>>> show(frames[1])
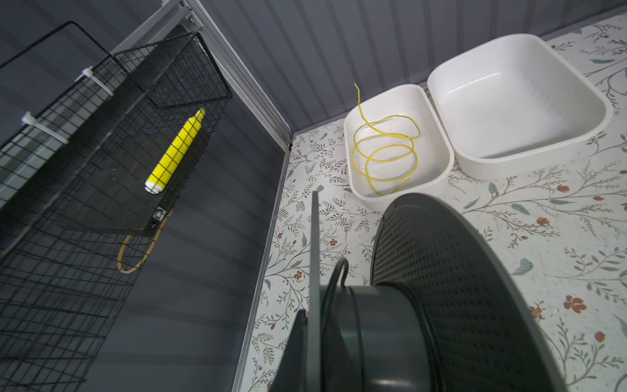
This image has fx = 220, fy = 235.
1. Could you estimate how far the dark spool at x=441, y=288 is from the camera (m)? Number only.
0.103
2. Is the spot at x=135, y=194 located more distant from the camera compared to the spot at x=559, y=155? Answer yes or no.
no
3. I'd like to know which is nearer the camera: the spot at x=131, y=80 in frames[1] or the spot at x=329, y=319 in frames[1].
spot at x=329, y=319 in frames[1]
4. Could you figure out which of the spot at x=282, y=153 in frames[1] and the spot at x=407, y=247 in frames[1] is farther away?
spot at x=282, y=153 in frames[1]
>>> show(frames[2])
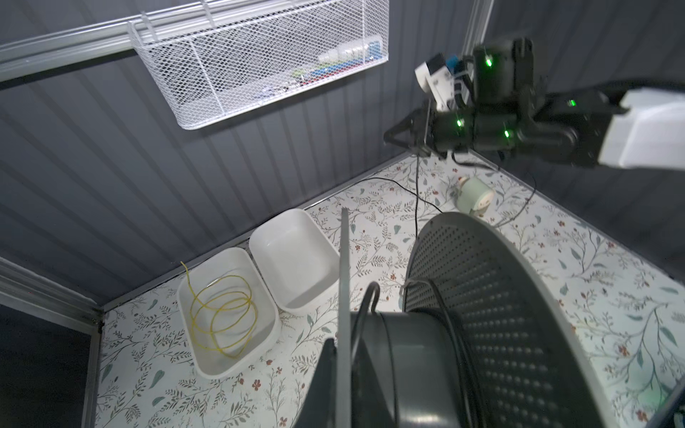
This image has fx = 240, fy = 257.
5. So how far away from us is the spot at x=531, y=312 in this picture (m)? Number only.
0.079
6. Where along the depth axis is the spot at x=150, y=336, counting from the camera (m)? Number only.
0.534
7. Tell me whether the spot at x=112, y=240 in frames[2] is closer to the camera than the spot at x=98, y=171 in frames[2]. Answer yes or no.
no
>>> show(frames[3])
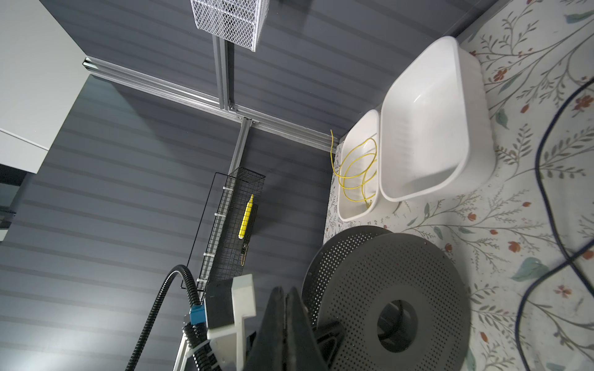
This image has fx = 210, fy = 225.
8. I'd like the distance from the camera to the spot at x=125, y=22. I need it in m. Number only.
0.546
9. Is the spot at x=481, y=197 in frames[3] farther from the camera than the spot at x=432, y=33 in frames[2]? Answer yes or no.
no
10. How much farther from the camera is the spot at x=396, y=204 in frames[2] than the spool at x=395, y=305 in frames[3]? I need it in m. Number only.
0.441
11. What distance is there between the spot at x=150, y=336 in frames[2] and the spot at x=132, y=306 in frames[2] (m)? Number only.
0.106
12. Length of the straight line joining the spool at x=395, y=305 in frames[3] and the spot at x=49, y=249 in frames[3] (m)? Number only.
0.895
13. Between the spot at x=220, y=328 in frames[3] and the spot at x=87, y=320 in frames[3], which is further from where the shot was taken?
spot at x=87, y=320 in frames[3]
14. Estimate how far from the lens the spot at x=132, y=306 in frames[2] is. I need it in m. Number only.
0.582
